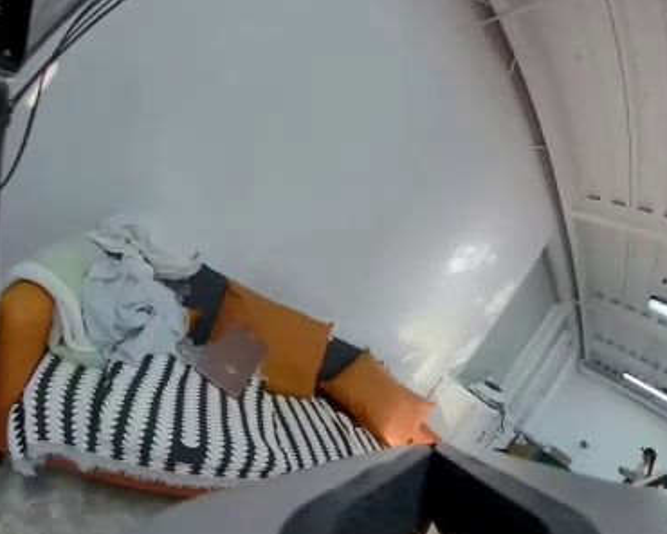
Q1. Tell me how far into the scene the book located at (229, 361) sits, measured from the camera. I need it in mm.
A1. 856 millimeters.

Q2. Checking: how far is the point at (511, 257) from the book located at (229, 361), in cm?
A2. That's roughly 200.8 centimeters.

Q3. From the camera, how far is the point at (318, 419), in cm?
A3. Its depth is about 100.8 centimeters.

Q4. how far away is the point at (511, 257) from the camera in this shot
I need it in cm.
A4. 183.6 centimeters, roughly.

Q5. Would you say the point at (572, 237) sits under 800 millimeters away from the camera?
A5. no

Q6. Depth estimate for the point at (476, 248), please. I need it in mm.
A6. Roughly 1651 millimeters from the viewpoint.

